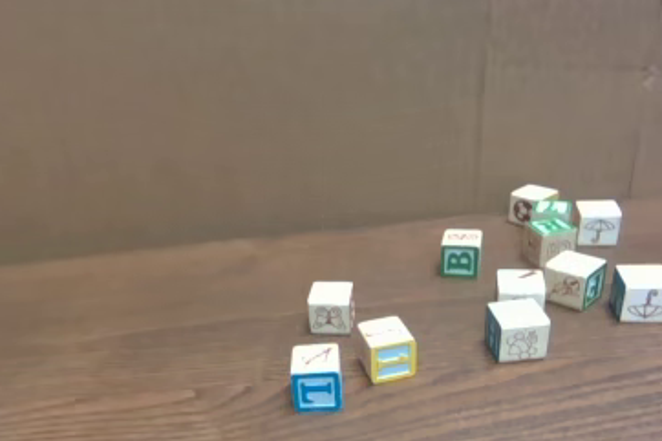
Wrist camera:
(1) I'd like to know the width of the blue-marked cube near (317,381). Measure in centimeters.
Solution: 3.0
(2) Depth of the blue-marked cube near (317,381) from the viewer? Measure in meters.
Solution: 0.362
